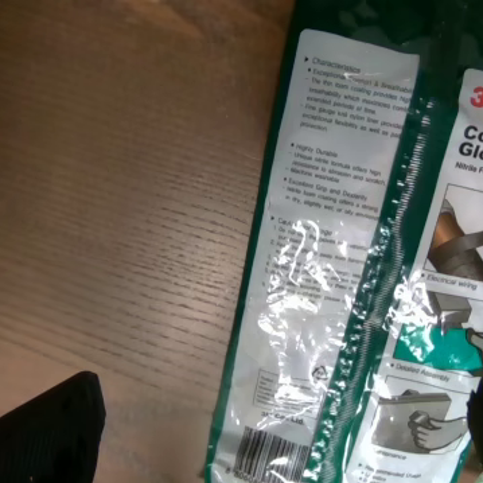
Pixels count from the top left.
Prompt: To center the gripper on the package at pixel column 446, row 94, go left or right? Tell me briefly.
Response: Right for the package at pixel column 446, row 94.

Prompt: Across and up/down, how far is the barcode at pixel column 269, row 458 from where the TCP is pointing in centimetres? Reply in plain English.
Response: 1 cm left and 13 cm down to line up with the barcode at pixel column 269, row 458.

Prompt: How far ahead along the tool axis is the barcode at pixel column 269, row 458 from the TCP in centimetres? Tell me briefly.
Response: Around 8 cm forward.

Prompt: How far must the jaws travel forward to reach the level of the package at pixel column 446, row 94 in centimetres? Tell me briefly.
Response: Roughly 12 cm ahead of the tips.

